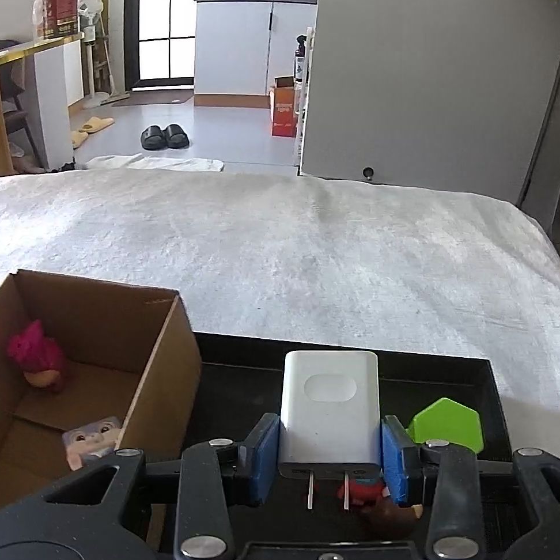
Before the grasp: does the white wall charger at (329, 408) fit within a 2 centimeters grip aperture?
no

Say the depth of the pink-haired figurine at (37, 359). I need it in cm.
25.4 centimeters

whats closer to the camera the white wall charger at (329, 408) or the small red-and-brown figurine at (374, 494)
the white wall charger

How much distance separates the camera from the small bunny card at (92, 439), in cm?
23.3 centimeters

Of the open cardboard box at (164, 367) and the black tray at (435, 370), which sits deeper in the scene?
the black tray

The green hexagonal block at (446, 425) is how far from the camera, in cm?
27.0 centimeters

